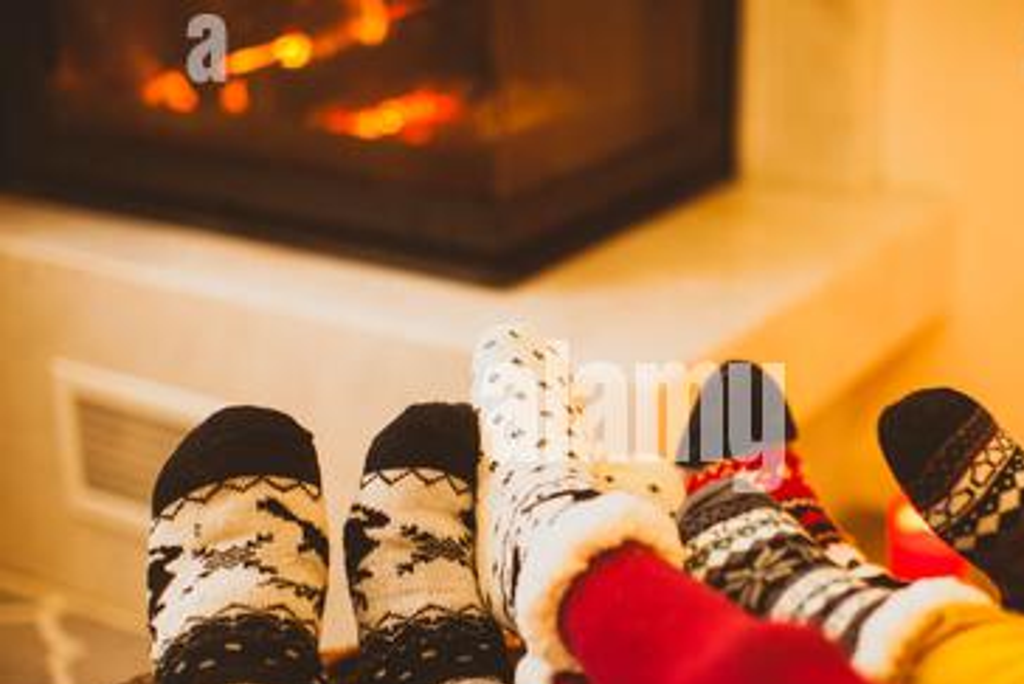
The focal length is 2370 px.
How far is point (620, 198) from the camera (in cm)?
229.2
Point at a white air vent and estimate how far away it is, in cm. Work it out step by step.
Position in the image: (119, 437)
Edges: (105, 522), (128, 375)
Apparent size = sqrt((128 - 105)**2 + (522 - 375)**2) = 149 px
Physical size ~ 14.1 cm
Distance = focal length * physical size / apparent size = 2370 * 14.1 / 149 = 224.3 cm
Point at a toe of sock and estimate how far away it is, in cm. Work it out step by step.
Position in the image: (237, 451)
Edges: (158, 474), (310, 434)
Apparent size = sqrt((310 - 158)**2 + (474 - 434)**2) = 157 px
Physical size ~ 9.5 cm
Distance = focal length * physical size / apparent size = 2370 * 9.5 / 157 = 143.4 cm
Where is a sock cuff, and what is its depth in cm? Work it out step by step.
Position in the image: (578, 558)
Edges: (519, 629), (642, 499)
Apparent size = sqrt((642 - 519)**2 + (629 - 499)**2) = 179 px
Physical size ~ 9.1 cm
Distance = focal length * physical size / apparent size = 2370 * 9.1 / 179 = 120.5 cm
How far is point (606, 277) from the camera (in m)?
2.153
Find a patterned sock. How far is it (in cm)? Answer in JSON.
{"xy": [246, 640], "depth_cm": 128.8}
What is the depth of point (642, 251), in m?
2.234
